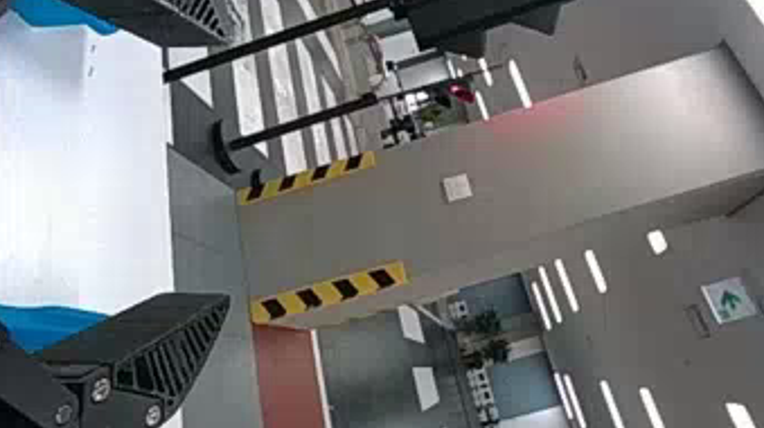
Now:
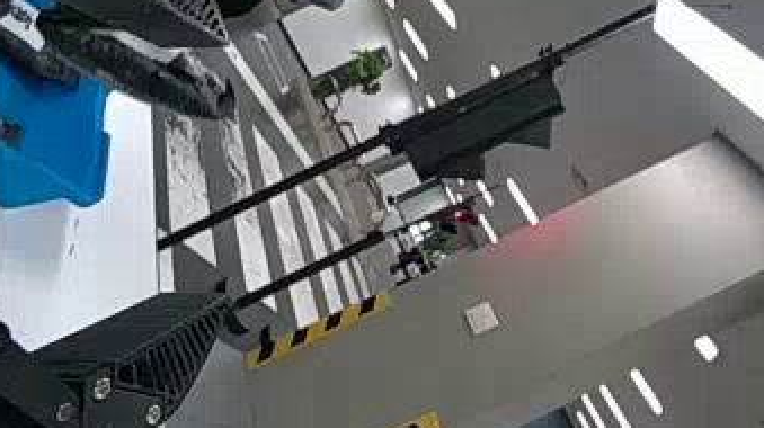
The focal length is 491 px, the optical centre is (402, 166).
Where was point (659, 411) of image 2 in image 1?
[603, 289]
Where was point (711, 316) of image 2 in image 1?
[667, 214]
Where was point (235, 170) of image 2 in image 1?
[235, 13]
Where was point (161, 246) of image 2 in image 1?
[164, 82]
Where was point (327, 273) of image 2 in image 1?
[319, 128]
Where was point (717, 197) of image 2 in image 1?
[704, 107]
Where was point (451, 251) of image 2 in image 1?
[443, 124]
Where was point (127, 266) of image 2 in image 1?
[136, 97]
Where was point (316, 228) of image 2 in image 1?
[313, 84]
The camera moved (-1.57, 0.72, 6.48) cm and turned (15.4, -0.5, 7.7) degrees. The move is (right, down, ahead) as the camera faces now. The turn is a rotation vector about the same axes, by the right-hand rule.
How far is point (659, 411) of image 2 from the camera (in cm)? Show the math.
Match in image 1: (603, 289)
Lens distortion: small
Without the rotation = (603, 289) rotated by (-15.4, 0.5, -7.7) degrees = (655, 410)
Shift in x = 655 - 659 = -4 px, too small to triangulate
Depth by eye ≈ 540.0 cm
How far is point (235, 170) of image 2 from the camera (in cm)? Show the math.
Match in image 1: (235, 13)
Lens distortion: small
Without the rotation = (235, 13) rotated by (-15.4, 0.5, -7.7) degrees = (237, 172)
Shift in x = 237 - 235 = 2 px, too small to triangulate
Depth by eye ≈ 376.1 cm
